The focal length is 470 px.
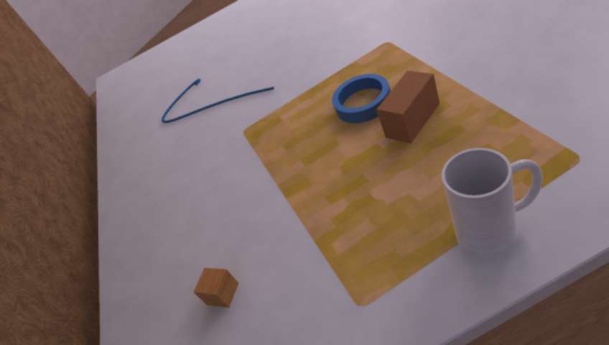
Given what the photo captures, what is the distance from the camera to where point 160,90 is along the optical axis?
109.9 centimetres

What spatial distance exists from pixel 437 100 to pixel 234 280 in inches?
15.81

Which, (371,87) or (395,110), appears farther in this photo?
(371,87)

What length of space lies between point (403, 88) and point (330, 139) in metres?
0.145

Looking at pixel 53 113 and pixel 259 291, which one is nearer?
pixel 259 291

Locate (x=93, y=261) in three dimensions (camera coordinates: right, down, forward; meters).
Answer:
(-0.387, 0.163, 0.855)

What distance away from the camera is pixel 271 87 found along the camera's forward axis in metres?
0.921

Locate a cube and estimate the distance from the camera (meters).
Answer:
[216,287], 0.590 meters

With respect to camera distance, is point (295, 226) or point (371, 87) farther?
point (371, 87)

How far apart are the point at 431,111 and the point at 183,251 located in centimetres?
43.1

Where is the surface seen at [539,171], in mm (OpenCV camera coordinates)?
(246, -1, 487)

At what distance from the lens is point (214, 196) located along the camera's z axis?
767 mm

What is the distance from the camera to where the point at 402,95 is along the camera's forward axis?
673 mm

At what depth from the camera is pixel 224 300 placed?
598 mm

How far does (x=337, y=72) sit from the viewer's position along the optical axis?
2.883 ft

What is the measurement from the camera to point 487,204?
1.492 ft

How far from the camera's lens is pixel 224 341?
575mm

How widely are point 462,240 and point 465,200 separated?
0.272 feet

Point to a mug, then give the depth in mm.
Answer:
[490, 211], 462 mm
